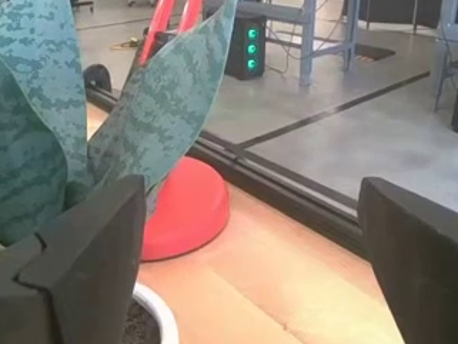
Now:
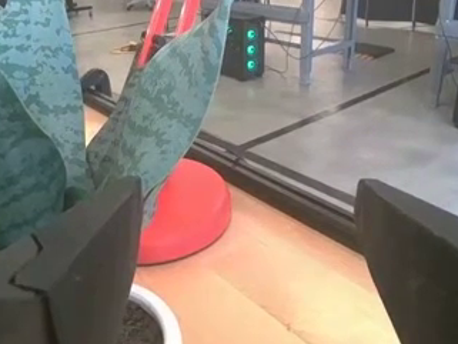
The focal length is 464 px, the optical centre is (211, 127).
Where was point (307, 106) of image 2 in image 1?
[306, 106]
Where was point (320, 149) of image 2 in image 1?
[318, 149]
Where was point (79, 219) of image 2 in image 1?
on the gripper
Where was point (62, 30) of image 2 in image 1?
[66, 24]
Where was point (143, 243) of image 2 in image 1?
[145, 241]
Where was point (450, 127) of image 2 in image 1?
[448, 131]
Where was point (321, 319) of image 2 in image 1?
[318, 319]
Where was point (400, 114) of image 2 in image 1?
[399, 117]
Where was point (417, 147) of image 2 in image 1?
[415, 150]
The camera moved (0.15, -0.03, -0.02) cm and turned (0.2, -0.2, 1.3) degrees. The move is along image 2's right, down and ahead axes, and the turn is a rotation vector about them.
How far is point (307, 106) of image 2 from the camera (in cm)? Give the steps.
In image 1: (306, 106)
Lens distortion: small
Without the rotation = (306, 106) rotated by (-0.2, 0.2, -1.3) degrees = (307, 105)
Shift in y = 105 - 106 = -1 px, too small to triangulate
Depth by eye ≈ 306.1 cm
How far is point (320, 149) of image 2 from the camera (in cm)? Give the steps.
In image 1: (318, 149)
Lens distortion: small
Without the rotation = (318, 149) rotated by (-0.2, 0.2, -1.3) degrees = (320, 148)
Shift in y = 148 - 149 = -1 px, too small to triangulate
Depth by eye ≈ 246.1 cm
